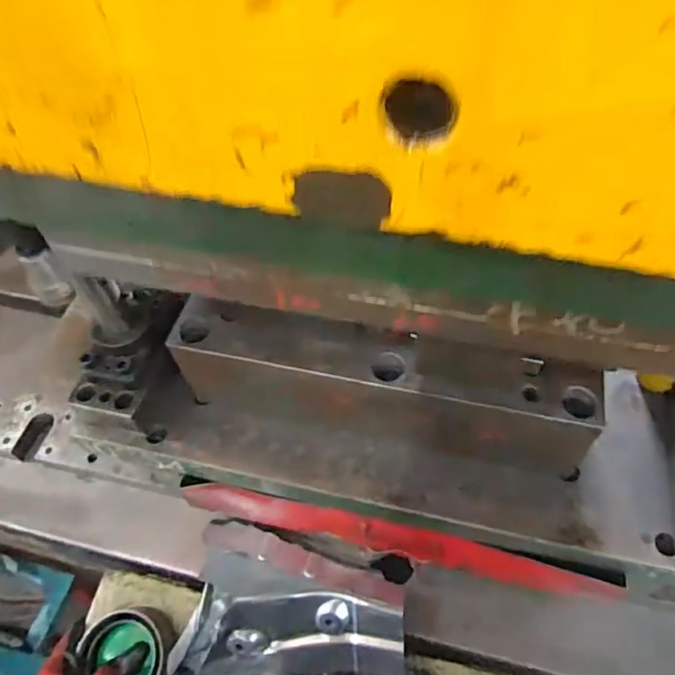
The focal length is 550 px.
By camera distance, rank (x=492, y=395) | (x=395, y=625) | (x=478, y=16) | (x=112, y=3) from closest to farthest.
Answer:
(x=478, y=16)
(x=112, y=3)
(x=492, y=395)
(x=395, y=625)

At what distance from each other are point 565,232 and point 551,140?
3.8 cm

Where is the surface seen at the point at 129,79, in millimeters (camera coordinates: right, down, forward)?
(-69, -87, 188)

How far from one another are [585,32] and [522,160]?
0.040 m

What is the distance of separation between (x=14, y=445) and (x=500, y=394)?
582 mm

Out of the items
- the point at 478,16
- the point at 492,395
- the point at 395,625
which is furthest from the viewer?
the point at 395,625

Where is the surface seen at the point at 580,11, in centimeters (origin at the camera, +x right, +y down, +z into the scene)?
(6.0, -8.0, 13.2)

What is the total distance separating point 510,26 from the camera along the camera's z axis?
5.49 inches

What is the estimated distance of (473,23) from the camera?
142 millimetres

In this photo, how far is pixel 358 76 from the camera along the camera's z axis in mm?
163

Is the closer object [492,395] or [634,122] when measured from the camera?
[634,122]

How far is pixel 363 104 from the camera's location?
0.557 ft

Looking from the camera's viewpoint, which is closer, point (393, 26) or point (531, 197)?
point (393, 26)

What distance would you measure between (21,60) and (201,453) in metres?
0.417

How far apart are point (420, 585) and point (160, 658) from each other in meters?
0.273

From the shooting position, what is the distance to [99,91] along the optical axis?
0.198 meters

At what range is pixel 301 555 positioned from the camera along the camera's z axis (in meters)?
0.582

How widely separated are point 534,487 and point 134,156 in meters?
0.438

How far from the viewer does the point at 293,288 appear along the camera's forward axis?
308mm

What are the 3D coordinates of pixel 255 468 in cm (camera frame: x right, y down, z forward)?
(-7.7, 12.6, 53.7)

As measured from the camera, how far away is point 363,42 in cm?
15.4

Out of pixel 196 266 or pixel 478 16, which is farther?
pixel 196 266

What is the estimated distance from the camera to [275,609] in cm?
54.3
